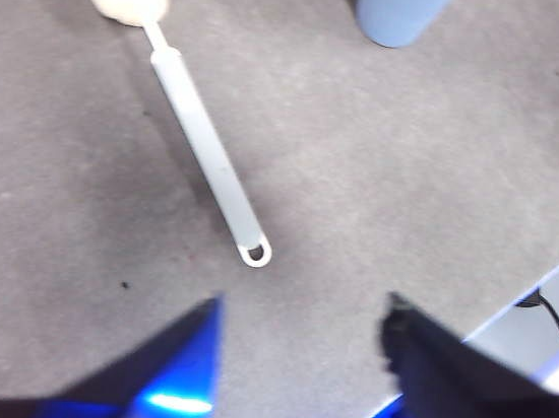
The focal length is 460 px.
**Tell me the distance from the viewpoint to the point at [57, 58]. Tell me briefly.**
13.3 inches, roughly.

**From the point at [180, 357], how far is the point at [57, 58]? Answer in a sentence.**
It's about 12.1 inches.

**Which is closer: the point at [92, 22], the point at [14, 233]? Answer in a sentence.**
That's the point at [14, 233].

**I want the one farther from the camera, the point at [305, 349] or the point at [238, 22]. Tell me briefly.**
Probably the point at [238, 22].

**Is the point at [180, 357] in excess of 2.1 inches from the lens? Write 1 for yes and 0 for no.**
1

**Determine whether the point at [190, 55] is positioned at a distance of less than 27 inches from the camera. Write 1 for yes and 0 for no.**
1

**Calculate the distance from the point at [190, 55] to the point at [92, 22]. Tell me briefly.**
Around 2.9 inches, point to point.

